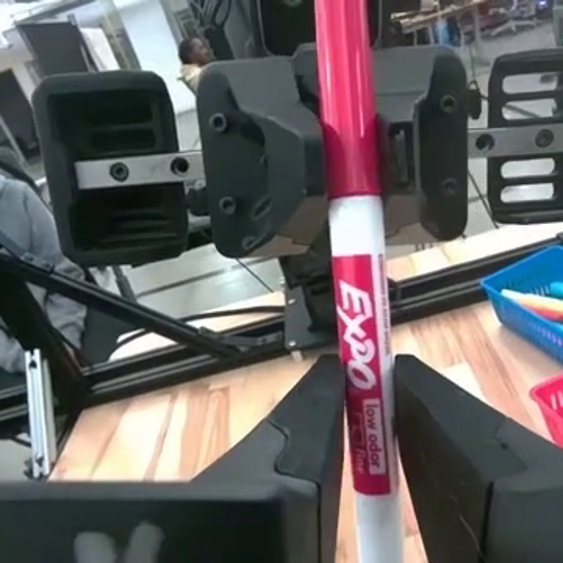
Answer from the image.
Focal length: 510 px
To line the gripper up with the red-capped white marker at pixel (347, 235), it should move 0 inches left and 1 inch up.
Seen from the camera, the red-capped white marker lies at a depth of 4 inches.
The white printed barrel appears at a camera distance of 4 inches.
